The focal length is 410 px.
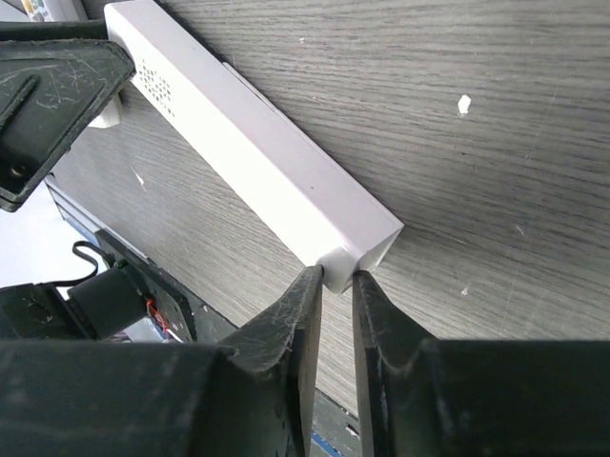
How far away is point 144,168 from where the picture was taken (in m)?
0.306

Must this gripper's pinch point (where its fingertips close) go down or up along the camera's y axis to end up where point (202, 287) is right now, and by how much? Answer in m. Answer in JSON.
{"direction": "down", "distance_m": 0.029}

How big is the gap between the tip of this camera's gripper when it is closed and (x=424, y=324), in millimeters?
41

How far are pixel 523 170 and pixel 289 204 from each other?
0.075 meters

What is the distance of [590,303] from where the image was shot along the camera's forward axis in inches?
4.03

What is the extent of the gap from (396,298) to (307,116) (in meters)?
0.079

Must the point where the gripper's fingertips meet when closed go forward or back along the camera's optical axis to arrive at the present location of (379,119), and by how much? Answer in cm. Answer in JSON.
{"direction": "back", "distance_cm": 2.2}

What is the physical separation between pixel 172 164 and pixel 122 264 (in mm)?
223

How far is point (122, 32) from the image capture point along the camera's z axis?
0.582ft

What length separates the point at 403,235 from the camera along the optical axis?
0.469ft

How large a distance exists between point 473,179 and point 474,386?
0.092 meters

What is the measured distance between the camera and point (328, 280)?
0.145 metres

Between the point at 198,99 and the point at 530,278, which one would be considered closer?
the point at 530,278

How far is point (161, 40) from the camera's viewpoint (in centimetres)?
16.7

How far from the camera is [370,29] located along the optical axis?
4.54 inches

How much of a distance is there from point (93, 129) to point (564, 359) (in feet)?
1.253

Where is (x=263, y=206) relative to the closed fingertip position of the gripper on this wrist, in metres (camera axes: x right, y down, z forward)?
(-0.026, -0.026, 0.006)

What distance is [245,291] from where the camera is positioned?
275mm

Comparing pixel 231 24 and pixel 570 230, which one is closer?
pixel 570 230

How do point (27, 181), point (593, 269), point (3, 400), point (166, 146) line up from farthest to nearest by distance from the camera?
point (166, 146)
point (27, 181)
point (593, 269)
point (3, 400)

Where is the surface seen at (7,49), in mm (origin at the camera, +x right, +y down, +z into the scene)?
(-114, -69, 170)

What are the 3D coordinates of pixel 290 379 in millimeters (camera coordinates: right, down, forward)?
(-2, 24, 65)

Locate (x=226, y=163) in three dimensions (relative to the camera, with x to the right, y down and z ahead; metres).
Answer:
(-0.030, -0.025, 0.162)

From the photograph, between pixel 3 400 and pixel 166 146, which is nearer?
pixel 3 400

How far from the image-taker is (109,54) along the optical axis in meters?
0.174

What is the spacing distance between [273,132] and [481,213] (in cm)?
7.8

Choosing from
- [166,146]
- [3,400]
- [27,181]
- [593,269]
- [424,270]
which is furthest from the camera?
[166,146]
